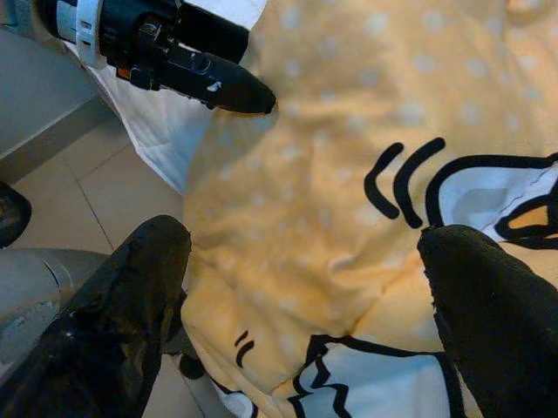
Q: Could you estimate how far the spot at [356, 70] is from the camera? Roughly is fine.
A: approx. 0.18 meters
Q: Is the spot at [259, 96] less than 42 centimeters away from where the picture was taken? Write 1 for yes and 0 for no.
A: 1
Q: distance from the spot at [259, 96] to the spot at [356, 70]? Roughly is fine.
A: approx. 0.06 meters
